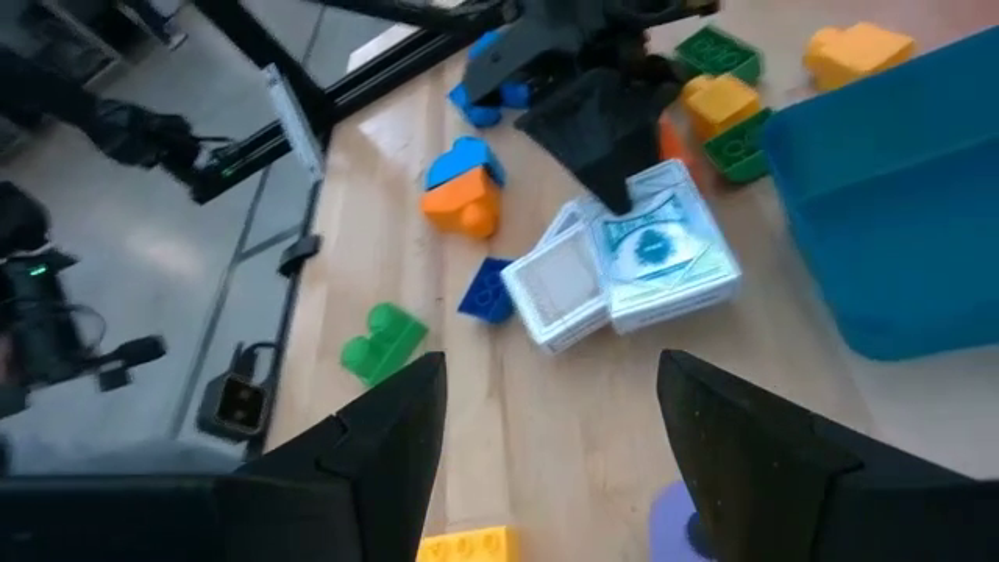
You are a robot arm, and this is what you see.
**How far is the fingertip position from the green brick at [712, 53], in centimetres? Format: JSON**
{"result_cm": 35.4}

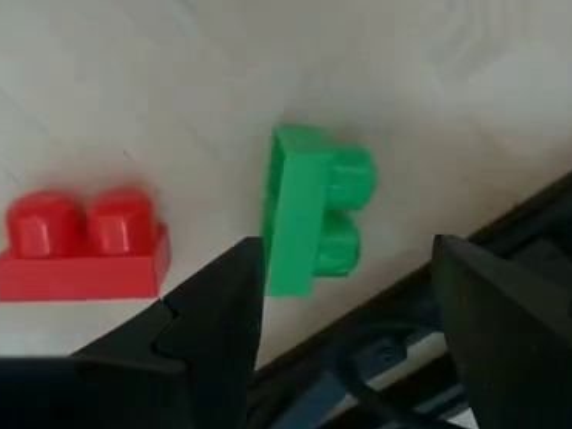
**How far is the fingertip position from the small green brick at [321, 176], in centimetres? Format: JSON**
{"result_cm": 7.8}

